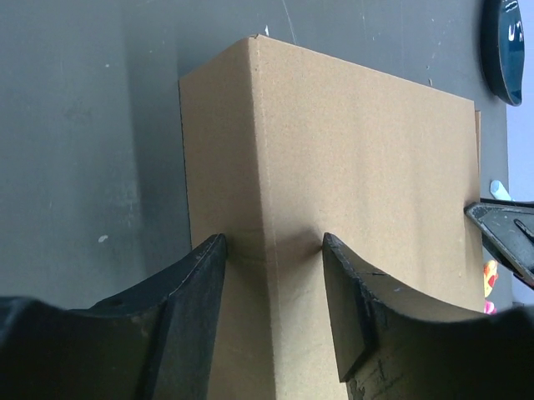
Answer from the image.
Need the left-right offset of the box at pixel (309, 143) wrt the fingertips. Answer in centimetres. Leave out the unit. Count right as positive.
+1.6
How much further along its pointing direction must the tool tip go to reach the level of the box in centimetres? Leave out the unit.
3.2
